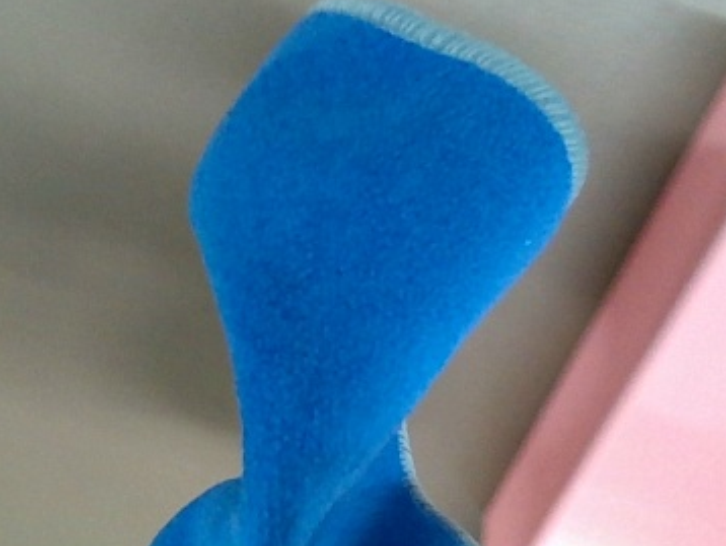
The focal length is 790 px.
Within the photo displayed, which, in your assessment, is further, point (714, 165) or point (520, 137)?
point (714, 165)

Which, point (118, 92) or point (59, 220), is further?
point (59, 220)

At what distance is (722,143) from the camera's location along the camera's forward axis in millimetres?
336

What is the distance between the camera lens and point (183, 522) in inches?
6.90

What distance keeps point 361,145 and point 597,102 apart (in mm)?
243

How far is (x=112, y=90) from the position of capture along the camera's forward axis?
39.1 centimetres

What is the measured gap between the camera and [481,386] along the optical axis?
432mm

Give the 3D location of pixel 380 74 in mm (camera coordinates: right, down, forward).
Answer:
(3, -42, 170)

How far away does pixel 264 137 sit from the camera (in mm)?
166

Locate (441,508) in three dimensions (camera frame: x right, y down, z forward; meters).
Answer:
(0.046, 0.141, 0.466)

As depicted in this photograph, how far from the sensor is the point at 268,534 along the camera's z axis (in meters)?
0.135

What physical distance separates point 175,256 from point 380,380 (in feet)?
0.968

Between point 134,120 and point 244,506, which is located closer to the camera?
point 244,506

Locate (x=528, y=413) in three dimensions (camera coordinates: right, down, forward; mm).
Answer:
(91, 78, 436)

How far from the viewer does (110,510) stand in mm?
492

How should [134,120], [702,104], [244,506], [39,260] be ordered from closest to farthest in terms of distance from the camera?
[244,506]
[702,104]
[134,120]
[39,260]

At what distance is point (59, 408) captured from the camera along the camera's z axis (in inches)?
18.37

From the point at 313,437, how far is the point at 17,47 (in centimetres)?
32.9

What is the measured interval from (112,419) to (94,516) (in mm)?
80

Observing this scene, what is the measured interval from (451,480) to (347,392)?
0.333 metres

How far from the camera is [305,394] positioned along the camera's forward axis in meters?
0.143

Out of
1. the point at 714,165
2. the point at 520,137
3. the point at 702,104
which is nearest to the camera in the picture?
the point at 520,137

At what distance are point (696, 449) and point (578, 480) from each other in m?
0.132
